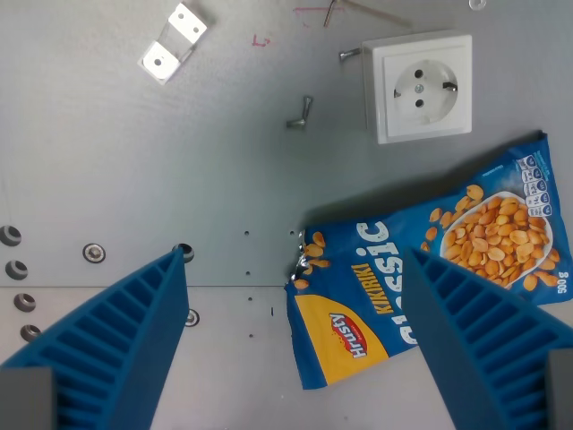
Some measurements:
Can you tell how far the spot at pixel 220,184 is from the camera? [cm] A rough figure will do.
47
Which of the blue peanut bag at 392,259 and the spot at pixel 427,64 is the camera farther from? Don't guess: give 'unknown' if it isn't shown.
blue peanut bag at 392,259
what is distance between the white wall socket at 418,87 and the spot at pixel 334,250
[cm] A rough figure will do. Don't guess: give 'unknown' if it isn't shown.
14
